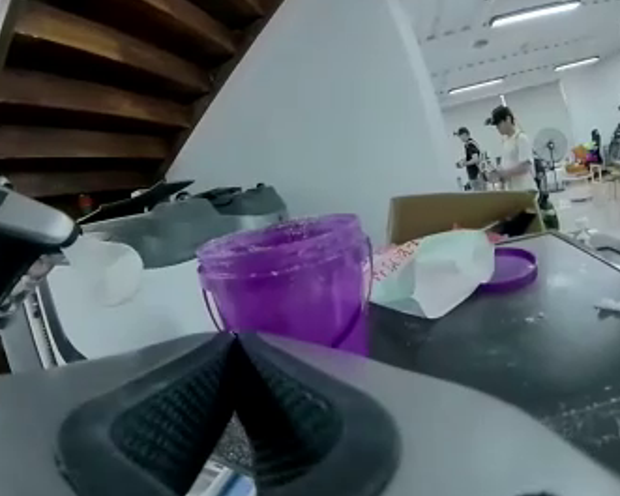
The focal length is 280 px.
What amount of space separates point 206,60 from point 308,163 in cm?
88.7

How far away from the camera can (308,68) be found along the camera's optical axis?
1.384 meters

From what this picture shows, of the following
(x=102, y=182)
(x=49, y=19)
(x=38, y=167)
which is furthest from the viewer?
(x=102, y=182)

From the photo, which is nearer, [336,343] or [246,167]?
[336,343]

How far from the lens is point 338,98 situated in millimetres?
1413

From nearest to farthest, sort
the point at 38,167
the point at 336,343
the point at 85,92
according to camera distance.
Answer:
1. the point at 336,343
2. the point at 85,92
3. the point at 38,167

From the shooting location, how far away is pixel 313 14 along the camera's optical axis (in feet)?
4.195

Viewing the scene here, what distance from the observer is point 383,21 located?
49.50 inches

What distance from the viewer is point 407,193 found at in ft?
4.951

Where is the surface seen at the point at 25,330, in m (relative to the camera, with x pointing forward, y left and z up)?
(0.449, 0.629, -0.229)

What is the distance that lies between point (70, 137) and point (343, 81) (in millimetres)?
1503

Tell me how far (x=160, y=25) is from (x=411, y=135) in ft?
4.513

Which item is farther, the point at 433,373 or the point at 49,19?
the point at 49,19

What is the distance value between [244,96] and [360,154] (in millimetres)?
770

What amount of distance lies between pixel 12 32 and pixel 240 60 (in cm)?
124.8

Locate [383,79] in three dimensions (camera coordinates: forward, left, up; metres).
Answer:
(1.354, -0.426, 0.871)

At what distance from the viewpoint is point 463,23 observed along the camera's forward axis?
2776 mm

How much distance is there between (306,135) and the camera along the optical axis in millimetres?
1501

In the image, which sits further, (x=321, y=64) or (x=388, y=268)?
(x=321, y=64)

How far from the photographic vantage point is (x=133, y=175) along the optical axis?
1671mm

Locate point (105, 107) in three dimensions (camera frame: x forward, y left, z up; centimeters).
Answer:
(100.9, 96.6, 65.7)

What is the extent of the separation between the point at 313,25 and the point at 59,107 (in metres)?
1.404

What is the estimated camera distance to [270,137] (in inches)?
60.50
